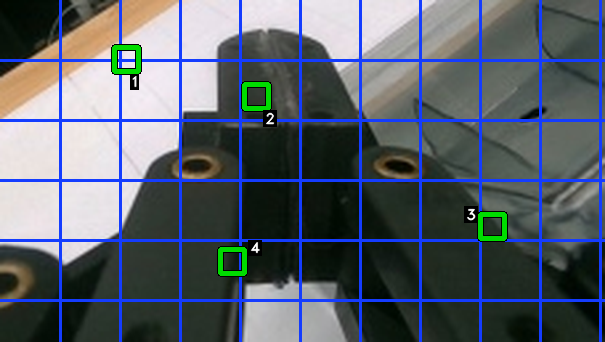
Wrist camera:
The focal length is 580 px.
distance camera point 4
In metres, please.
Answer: 0.063 m
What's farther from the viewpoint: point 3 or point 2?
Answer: point 2
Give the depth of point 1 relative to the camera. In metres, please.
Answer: 0.324 m
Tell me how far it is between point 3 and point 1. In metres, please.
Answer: 0.291 m
